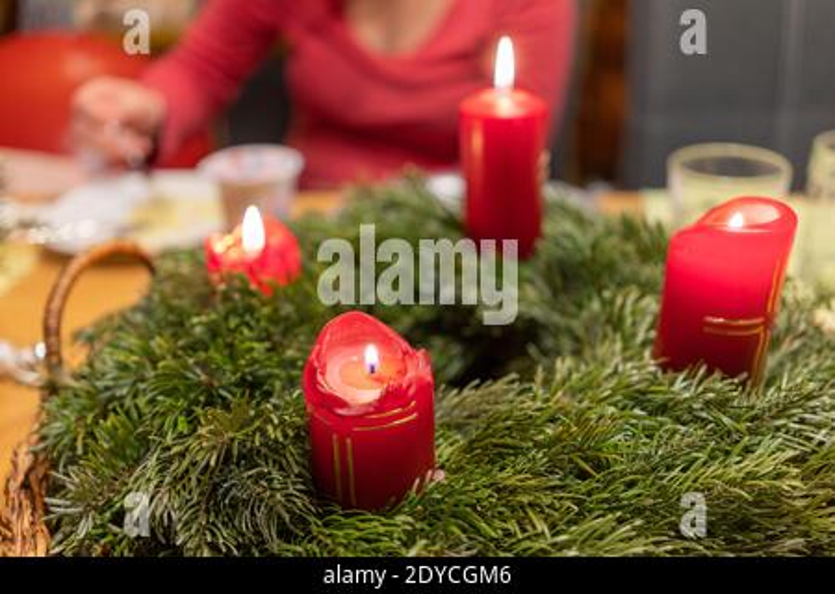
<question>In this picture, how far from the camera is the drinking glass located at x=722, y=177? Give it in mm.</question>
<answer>1153mm</answer>
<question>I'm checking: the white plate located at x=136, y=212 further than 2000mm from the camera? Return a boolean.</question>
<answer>false</answer>
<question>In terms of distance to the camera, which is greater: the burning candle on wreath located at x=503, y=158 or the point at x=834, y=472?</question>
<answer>the burning candle on wreath located at x=503, y=158</answer>
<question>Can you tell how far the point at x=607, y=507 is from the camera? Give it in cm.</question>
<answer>81.9cm</answer>
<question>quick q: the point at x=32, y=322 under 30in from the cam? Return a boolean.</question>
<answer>false</answer>
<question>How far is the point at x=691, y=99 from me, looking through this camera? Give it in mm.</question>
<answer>1629mm</answer>
